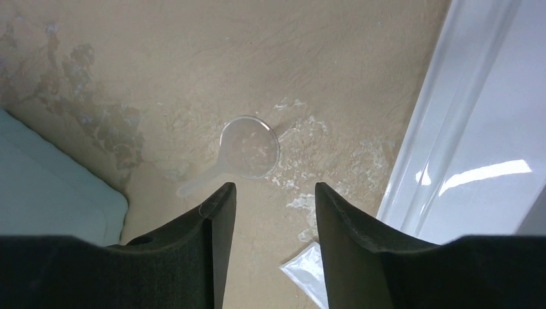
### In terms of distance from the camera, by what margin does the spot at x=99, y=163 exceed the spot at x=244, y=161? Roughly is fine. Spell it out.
three inches

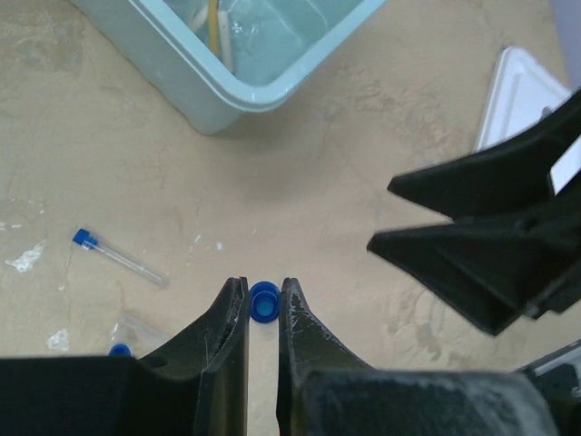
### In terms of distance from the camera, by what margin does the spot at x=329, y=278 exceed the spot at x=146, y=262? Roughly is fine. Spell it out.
three inches

